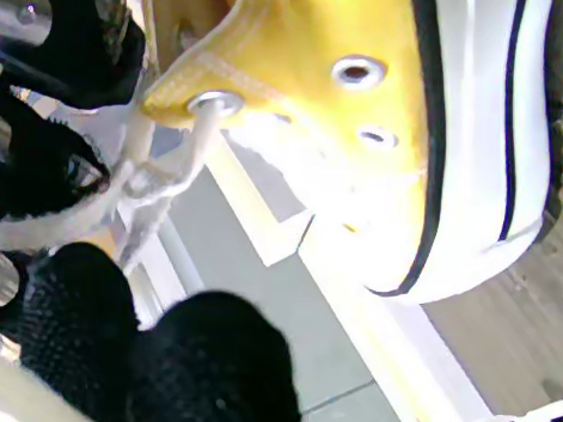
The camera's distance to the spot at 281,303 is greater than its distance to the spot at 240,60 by 46.2cm.
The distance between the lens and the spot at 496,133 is 14.9cm.
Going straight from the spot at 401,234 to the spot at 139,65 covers 8.3cm.
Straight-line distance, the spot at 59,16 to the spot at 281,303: 47.8cm.
